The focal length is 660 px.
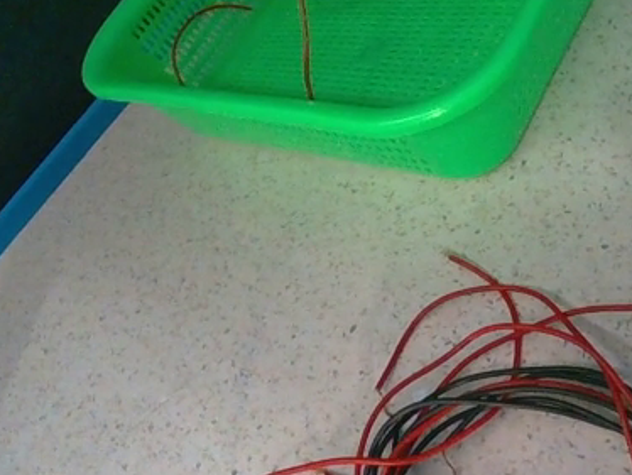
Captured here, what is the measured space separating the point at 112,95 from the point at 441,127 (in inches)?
10.34

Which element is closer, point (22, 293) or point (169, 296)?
point (169, 296)

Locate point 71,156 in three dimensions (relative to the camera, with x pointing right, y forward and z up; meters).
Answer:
(-0.243, 0.702, 0.081)

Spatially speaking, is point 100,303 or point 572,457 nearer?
point 572,457

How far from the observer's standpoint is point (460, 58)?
457mm

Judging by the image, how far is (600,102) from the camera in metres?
0.381

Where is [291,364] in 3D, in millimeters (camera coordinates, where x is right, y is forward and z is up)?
(-14, 395, -75)

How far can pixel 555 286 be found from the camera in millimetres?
332

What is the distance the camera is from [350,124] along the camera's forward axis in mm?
332

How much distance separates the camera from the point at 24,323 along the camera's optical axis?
56.2cm

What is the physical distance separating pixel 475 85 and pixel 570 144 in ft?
0.347

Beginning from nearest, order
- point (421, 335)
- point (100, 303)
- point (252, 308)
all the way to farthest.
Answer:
point (421, 335) → point (252, 308) → point (100, 303)

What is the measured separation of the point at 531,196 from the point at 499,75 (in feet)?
0.308

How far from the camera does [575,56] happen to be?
1.346ft

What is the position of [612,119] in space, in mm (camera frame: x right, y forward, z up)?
(172, 369, 69)

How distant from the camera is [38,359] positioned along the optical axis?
52.5cm

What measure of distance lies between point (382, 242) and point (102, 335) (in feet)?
0.746

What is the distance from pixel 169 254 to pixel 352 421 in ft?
0.730

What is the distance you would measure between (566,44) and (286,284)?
0.234 metres

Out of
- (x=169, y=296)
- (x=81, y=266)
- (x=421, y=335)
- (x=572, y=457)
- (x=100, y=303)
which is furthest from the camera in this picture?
(x=81, y=266)

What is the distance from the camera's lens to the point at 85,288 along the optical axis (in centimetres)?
54.6

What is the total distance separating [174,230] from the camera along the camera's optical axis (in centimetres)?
52.5

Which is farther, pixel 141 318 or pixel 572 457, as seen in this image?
pixel 141 318
